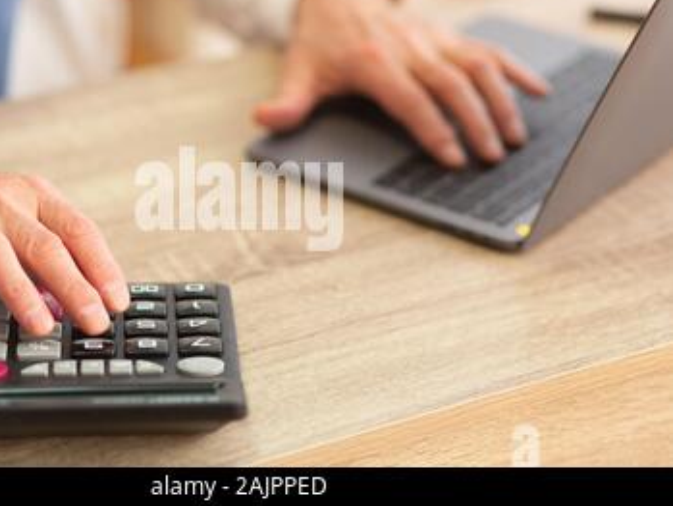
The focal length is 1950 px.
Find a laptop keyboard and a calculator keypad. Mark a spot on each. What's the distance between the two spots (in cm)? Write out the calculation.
Laptop keyboard: pixel (521, 163), depth: about 128.0 cm
Calculator keypad: pixel (103, 356), depth: about 100.3 cm
Gap in the image plane: about 27.8 cm
Depth gap = 128.0 - 100.3 = 27.7 cm
Total distance = sqrt(gap in the image plane^2 + depth gap^2) = sqrt(27.8^2 + 27.7^2) = 39.2 cm
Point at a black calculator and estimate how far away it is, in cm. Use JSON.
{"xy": [99, 371], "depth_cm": 98.8}
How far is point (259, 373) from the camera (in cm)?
104.5
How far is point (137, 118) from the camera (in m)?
1.365
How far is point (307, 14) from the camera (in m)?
1.480
